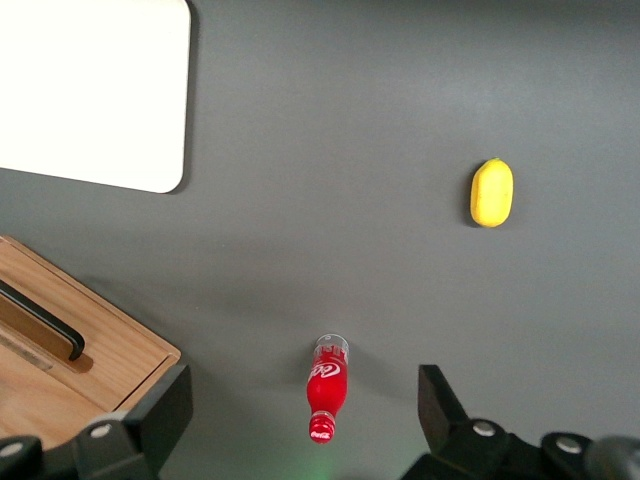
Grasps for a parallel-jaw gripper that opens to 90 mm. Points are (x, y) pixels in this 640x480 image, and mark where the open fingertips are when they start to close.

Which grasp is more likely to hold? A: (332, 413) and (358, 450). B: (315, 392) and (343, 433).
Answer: B

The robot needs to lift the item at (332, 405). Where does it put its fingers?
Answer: [[302, 407], [344, 413]]

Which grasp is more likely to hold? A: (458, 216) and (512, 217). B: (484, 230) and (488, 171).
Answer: A

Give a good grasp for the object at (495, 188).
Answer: [[460, 193], [515, 190]]

